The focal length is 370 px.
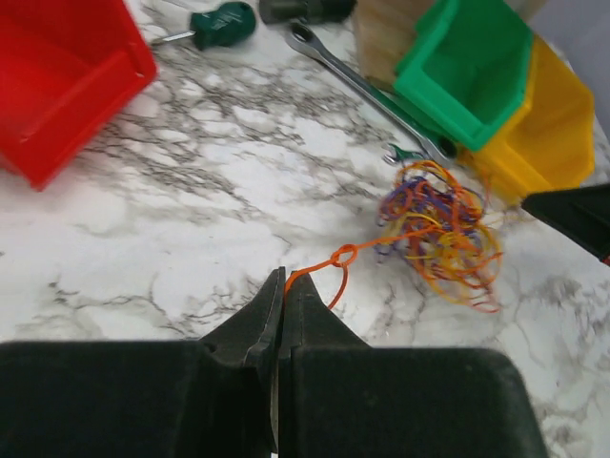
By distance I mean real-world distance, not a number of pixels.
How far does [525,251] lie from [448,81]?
0.230 m

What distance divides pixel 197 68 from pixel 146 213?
0.475 feet

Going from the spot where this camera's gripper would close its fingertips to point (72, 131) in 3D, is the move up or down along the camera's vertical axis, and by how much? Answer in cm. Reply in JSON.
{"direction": "up", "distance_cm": 7.8}

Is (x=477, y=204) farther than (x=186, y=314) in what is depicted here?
Yes

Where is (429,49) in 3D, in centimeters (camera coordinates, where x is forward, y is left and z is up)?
(36.4, -12.0, 18.1)

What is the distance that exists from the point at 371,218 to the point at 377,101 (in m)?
0.142

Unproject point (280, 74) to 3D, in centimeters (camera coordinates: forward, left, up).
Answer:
(36.2, 2.6, 15.4)

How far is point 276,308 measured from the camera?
0.332ft

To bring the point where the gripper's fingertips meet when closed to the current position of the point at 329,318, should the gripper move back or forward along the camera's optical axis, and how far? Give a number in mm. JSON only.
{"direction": "back", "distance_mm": 55}

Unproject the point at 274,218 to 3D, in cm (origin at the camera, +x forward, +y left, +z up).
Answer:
(29.8, 2.7, 1.2)

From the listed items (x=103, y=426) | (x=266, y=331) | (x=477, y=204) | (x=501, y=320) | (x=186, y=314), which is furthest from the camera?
(x=477, y=204)

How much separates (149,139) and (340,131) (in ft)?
0.596

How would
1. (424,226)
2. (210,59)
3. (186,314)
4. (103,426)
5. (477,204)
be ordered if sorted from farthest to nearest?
(477,204)
(210,59)
(424,226)
(186,314)
(103,426)

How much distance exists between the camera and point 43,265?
8.43 inches

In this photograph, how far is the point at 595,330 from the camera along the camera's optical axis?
44.8cm

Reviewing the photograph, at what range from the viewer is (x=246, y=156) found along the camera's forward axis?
308mm

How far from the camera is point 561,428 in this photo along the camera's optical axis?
1.177 feet

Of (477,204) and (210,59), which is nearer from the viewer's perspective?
(210,59)

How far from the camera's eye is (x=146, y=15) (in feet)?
1.033

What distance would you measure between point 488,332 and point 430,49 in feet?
0.929

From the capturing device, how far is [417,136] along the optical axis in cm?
41.2

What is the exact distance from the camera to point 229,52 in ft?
1.123

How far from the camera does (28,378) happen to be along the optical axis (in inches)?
1.26

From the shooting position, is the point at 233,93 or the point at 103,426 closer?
the point at 103,426

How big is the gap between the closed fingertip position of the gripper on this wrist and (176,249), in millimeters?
133

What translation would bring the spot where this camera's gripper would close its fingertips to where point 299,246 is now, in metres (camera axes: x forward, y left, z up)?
(0.150, 0.000, 0.008)

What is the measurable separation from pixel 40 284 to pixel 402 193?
10.28 inches
